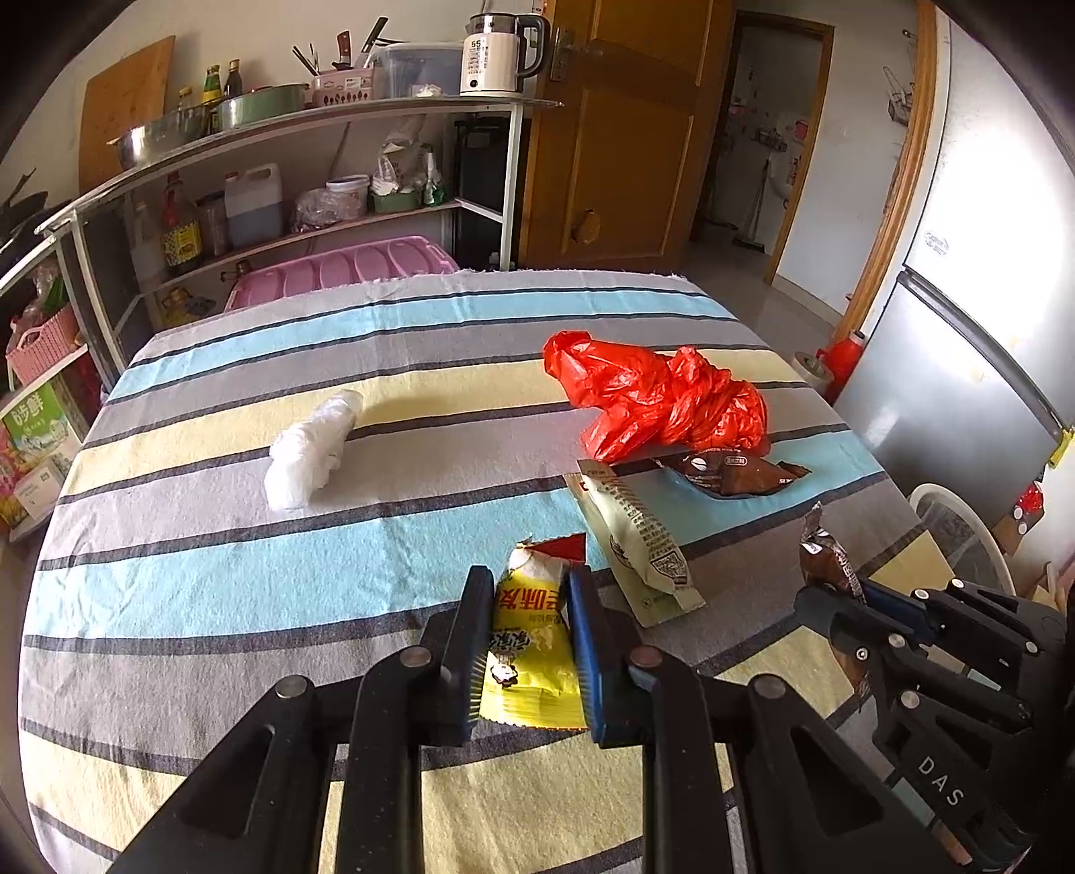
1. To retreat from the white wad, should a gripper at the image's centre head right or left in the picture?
right
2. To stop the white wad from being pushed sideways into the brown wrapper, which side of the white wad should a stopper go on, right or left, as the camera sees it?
right
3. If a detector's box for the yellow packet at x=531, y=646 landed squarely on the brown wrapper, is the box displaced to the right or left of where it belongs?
right
